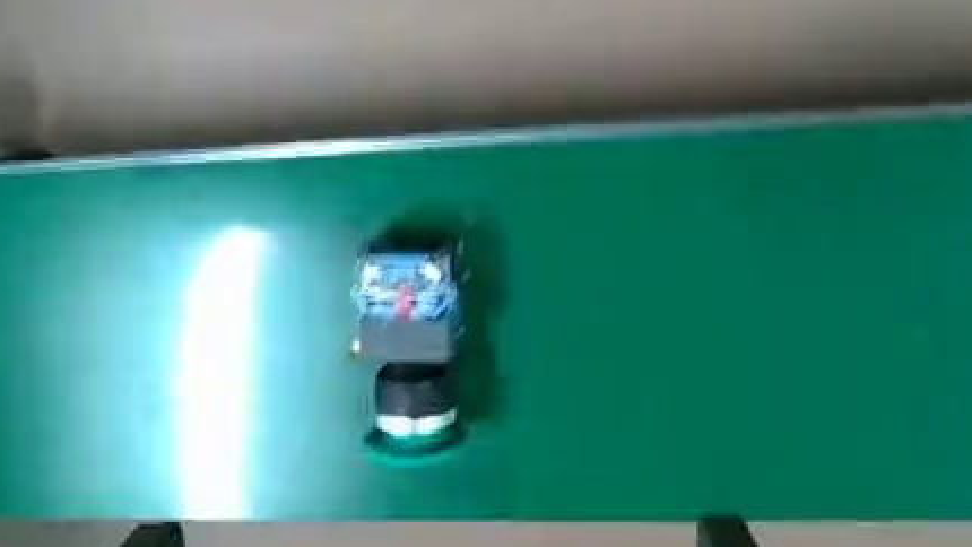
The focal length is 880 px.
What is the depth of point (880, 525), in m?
0.394
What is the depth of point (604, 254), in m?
0.316
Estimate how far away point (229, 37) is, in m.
0.389
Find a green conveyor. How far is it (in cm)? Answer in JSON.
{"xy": [943, 315], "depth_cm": 30.4}
